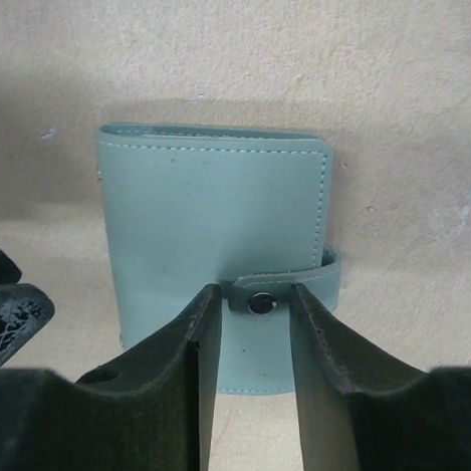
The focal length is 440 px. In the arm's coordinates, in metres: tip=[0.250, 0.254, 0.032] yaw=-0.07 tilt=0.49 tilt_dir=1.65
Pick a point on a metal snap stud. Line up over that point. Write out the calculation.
Metal snap stud: at (261, 303)
Where the gripper would land: (255, 290)
Gap right in the image ≈ 0.001 m
Gap up in the image ≈ -0.006 m
Image right, in the arm's axes = (cos(yaw), sin(yaw)) = (cos(-0.07), sin(-0.07)) = (0.998, -0.070)
Image up, in the arm's axes = (-sin(yaw), cos(yaw)) = (0.070, 0.998)
Move = gap right * image right + gap up * image up = 0.001 * (0.998, -0.070) + (-0.006) * (0.070, 0.998) = (0.001, -0.006) m
Target = tip + move = (0.250, 0.254) + (0.001, -0.006) = (0.251, 0.248) m
Distance to move = sqrt(0.001^2 + (-0.006)^2) = 0.006 m
Lined up before the move (within 0.02 m)? 0.006 < 0.02, so yes
